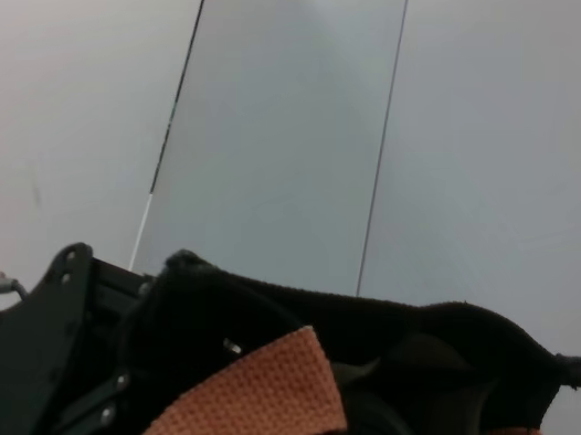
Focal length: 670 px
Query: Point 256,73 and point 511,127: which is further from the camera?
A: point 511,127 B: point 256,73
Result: B
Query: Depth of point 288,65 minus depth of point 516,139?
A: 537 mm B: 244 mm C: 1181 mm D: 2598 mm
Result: B
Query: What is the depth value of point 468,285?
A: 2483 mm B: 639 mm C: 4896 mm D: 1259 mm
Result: B
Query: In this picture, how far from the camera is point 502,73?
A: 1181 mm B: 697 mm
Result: B
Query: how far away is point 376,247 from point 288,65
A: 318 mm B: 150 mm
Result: A
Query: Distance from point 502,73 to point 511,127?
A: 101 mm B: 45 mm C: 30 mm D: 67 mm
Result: D
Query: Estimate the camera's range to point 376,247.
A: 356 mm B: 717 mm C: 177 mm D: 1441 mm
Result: B
